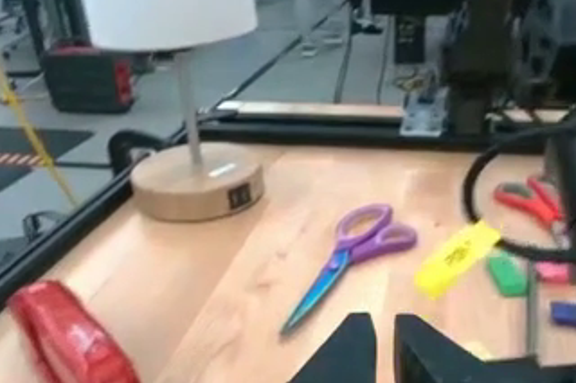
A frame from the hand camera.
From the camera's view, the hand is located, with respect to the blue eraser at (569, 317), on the left.
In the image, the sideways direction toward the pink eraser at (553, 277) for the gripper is right.
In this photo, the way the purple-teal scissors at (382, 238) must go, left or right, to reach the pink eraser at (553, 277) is right.
